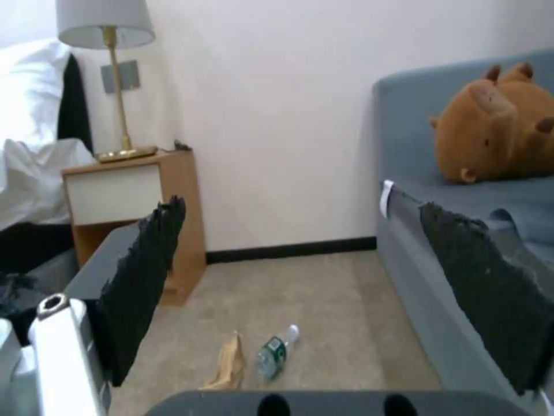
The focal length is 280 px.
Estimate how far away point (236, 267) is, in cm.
136.1
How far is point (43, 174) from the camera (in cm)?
106.1
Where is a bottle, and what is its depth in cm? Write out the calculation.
Location: (276, 352)
Endpoints: (264, 345), (287, 356)
Apparent span = √((287 - 264)² + (356 - 345)²) = 25 px
Actual span ≈ 6.9 cm
Distance from the camera = focal length × actual span / apparent span = 280 × 6.9 / 25 = 77.3 cm
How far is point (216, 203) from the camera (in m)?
1.377
